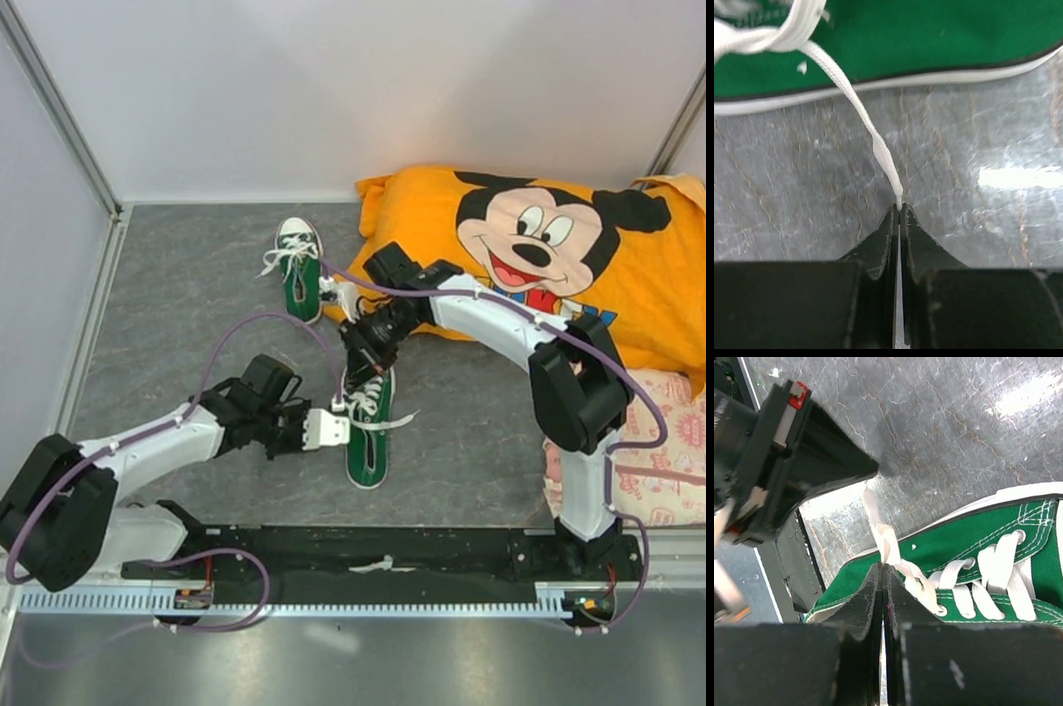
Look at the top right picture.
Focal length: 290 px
Is the robot's tool lined up with the green shoe at x=921, y=36, allowing 0.04 m of error?
No
what is distance of the green shoe at x=921, y=36 to the camera
A rough figure will do. Use a full sentence.
As far as I can tell, the green shoe at x=921, y=36 is 0.10 m from the camera.
